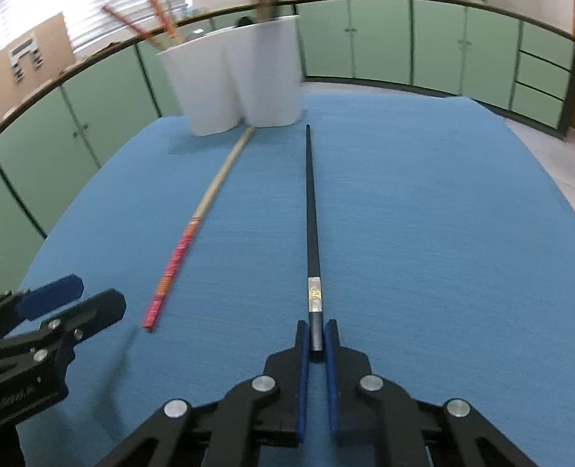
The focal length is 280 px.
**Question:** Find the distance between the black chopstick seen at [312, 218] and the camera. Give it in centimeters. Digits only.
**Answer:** 17.4

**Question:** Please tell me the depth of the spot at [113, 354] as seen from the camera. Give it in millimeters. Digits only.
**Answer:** 137

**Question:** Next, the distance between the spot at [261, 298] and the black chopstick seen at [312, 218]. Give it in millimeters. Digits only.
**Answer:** 58

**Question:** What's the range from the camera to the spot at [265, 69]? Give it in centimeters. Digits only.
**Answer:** 24.9

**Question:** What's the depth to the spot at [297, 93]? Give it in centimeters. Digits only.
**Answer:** 28.2

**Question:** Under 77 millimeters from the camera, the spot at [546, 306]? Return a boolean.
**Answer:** False

